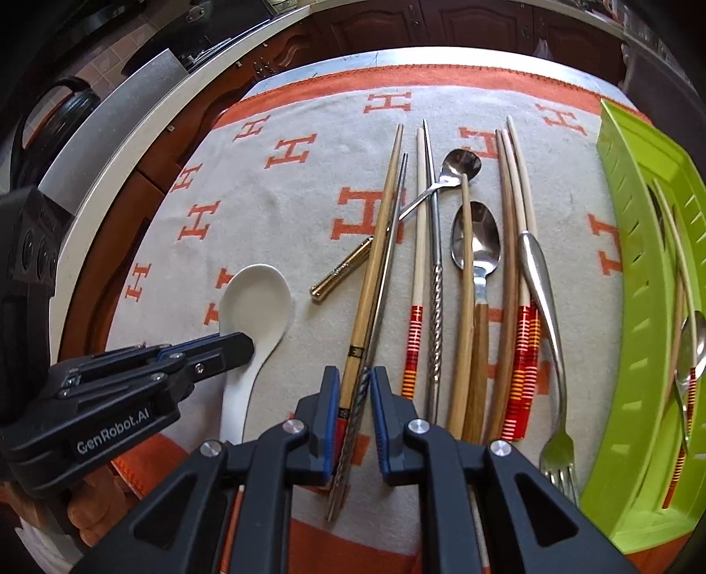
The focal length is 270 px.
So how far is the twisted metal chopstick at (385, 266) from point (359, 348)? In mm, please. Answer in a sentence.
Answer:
Measured in 3D, the distance from the twisted metal chopstick at (385, 266) to point (359, 348) is 46 mm.
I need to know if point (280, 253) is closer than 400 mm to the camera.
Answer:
yes
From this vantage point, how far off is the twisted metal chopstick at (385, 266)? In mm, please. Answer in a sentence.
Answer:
The twisted metal chopstick at (385, 266) appears at a camera distance of 142 mm.
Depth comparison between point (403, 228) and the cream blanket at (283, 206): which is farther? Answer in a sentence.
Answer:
From the camera's viewpoint, the farther of point (403, 228) and the cream blanket at (283, 206) is the cream blanket at (283, 206).
